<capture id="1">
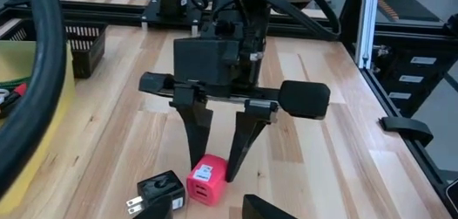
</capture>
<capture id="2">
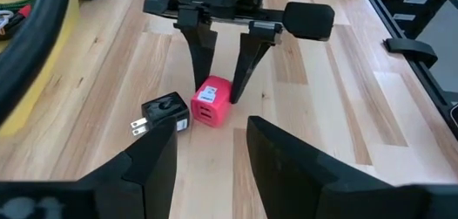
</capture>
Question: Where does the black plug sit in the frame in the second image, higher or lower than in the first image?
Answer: Higher.

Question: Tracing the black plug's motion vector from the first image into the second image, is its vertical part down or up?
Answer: Up.

